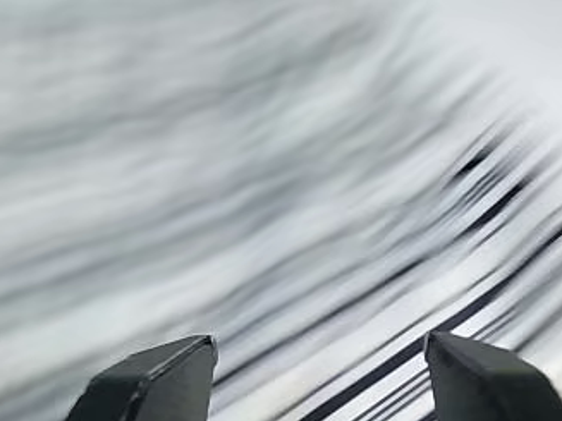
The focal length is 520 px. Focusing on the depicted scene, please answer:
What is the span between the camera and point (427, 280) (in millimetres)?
210

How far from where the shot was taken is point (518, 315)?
0.20m

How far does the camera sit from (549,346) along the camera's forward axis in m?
0.20

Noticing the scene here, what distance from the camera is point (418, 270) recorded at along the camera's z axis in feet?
0.70

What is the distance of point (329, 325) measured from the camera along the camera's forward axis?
18.8 cm

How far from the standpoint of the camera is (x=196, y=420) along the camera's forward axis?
89 millimetres

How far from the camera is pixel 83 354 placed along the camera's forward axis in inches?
6.48
